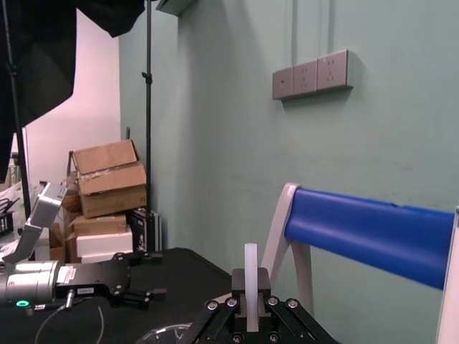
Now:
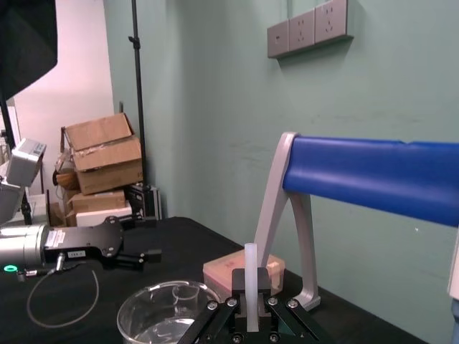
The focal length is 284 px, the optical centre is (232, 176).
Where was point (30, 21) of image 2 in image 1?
[52, 55]
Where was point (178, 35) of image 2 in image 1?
[188, 71]
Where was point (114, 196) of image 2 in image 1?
[115, 220]
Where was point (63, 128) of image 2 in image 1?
[71, 152]
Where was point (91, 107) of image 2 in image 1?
[99, 132]
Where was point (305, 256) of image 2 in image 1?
[305, 301]
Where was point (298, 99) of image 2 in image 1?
[301, 140]
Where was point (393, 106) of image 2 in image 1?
[390, 153]
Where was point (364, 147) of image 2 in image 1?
[361, 206]
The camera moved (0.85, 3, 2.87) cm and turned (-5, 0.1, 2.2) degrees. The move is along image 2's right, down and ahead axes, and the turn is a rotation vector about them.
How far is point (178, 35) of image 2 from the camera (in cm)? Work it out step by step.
Same point in image 1: (188, 71)
Lens distortion: small
Without the rotation = (188, 71) rotated by (5, -0.1, -2.2) degrees = (181, 44)
Shift in y = 44 - 35 = 9 px, too small to triangulate
Depth by eye ≈ 134.9 cm
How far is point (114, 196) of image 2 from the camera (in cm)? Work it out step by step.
Same point in image 1: (115, 220)
Lens distortion: small
Without the rotation = (115, 220) rotated by (5, -0.1, -2.2) degrees = (117, 199)
Shift in x = 117 - 114 = 3 px, too small to triangulate
Depth by eye ≈ 170.4 cm
